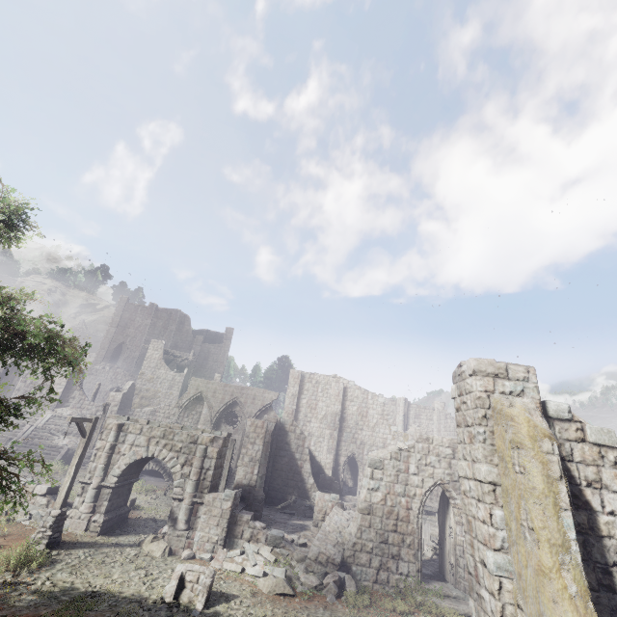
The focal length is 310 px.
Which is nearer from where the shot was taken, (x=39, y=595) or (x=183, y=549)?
(x=39, y=595)

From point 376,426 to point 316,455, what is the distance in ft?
23.5

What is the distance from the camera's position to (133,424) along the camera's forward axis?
619 inches

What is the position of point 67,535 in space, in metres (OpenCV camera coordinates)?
(-10.40, 9.77, 13.28)

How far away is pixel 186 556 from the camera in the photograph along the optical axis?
13117mm

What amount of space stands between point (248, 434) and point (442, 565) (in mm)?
12020

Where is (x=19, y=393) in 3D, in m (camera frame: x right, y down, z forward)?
(-28.91, 8.54, 30.89)

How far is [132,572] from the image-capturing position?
37.1ft

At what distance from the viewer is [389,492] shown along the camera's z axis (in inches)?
557

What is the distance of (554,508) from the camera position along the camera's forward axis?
16.5 feet

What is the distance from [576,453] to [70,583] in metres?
14.9

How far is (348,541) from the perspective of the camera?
13773 mm

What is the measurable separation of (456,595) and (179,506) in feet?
40.7

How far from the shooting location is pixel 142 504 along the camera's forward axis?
64.1 feet

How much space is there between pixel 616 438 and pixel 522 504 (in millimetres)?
2939

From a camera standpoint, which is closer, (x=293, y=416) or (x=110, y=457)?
(x=110, y=457)

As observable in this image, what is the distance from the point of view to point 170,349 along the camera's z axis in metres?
50.9

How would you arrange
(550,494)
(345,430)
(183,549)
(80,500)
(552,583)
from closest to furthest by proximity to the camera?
(552,583)
(550,494)
(183,549)
(80,500)
(345,430)

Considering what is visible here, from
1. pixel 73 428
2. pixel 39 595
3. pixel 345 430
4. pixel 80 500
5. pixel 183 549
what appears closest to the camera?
pixel 39 595

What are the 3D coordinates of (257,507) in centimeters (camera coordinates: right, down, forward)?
(-298, 1173, 1817)

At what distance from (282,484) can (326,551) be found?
36.9 feet

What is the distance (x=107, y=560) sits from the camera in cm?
1188

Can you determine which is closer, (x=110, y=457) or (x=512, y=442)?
(x=512, y=442)
